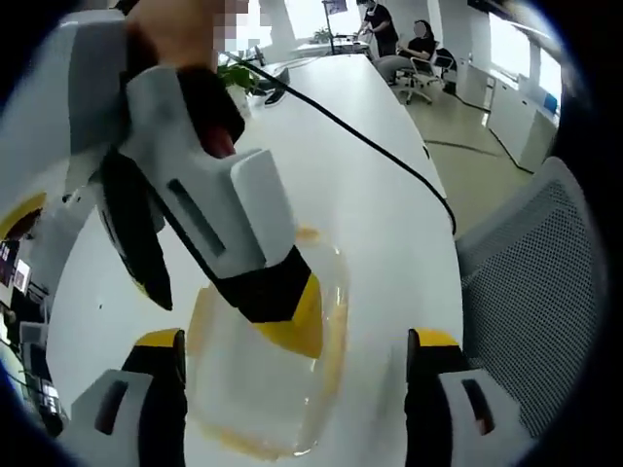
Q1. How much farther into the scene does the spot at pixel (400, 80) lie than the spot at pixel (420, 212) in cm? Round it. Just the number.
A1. 194

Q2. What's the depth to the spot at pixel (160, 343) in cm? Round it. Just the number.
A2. 7

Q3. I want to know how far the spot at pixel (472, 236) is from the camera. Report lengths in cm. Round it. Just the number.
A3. 18

